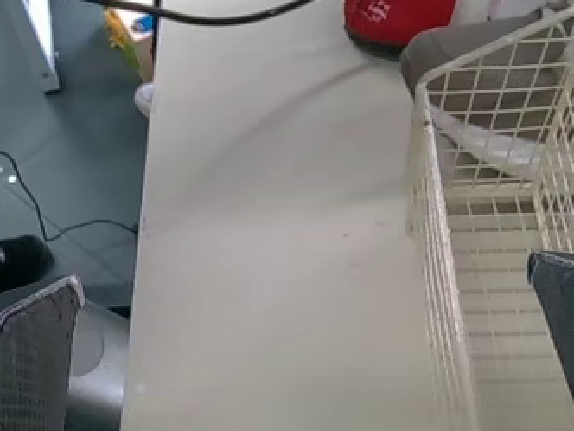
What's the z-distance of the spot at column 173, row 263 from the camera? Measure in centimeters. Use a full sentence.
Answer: The distance between the lens and the spot at column 173, row 263 is 38.0 cm.
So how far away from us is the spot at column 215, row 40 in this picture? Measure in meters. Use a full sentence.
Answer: The z-distance from the camera to the spot at column 215, row 40 is 0.492 m.
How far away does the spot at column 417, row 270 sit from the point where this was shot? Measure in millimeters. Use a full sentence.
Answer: The depth of the spot at column 417, row 270 is 368 mm.
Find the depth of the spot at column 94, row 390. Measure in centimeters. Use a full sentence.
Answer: The spot at column 94, row 390 has a depth from the camera of 49.2 cm.
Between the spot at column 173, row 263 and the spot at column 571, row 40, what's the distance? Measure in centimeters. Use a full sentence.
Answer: Going straight from the spot at column 173, row 263 to the spot at column 571, row 40 covers 22.7 cm.
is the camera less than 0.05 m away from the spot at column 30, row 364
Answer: No.
